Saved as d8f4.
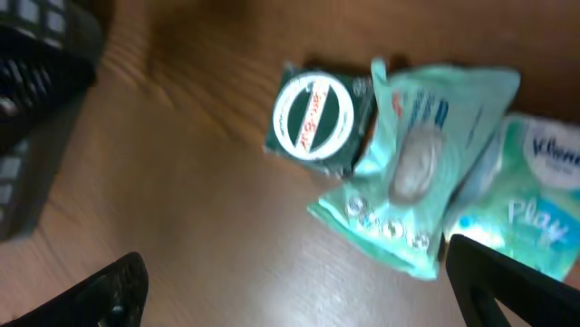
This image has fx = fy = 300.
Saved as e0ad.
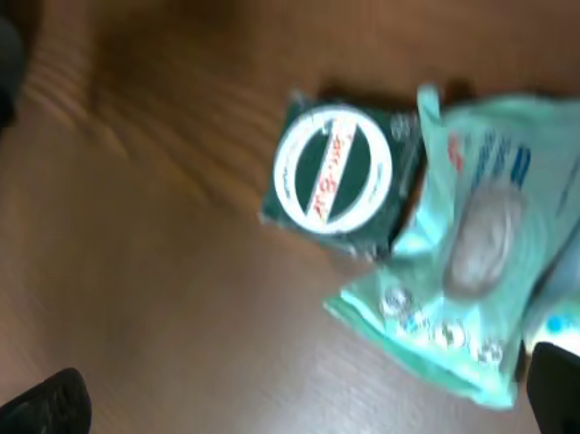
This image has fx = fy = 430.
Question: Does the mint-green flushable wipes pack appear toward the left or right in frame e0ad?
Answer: right

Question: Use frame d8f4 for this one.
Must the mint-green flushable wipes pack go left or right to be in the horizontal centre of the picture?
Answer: left

